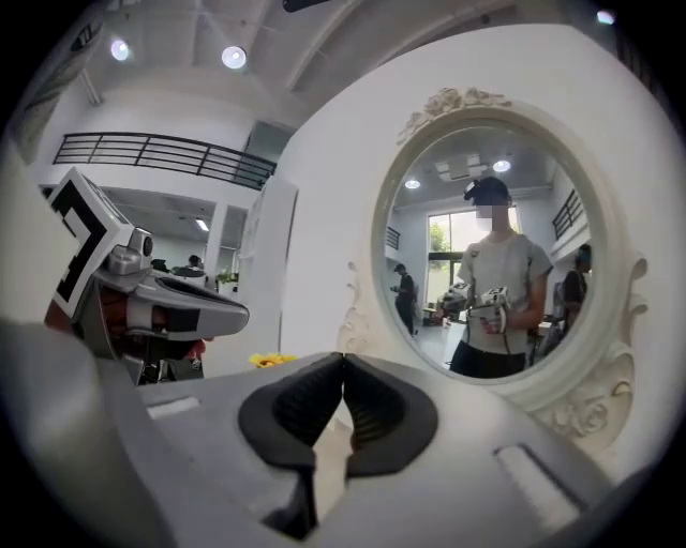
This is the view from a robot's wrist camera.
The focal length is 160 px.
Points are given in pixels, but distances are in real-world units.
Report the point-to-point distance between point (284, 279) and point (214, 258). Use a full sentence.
The distance from point (284, 279) to point (214, 258) is 229.8 centimeters.

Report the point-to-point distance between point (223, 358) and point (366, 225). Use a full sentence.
The distance from point (223, 358) to point (366, 225) is 130.5 centimeters.

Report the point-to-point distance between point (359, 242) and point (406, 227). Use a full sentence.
The distance from point (359, 242) to point (406, 227) is 12.9 centimeters.

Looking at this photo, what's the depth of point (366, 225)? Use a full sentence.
The camera is separated from point (366, 225) by 41.7 centimeters.

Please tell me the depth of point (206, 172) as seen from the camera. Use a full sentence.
Relative to the camera, point (206, 172) sits at a depth of 229.3 centimeters.

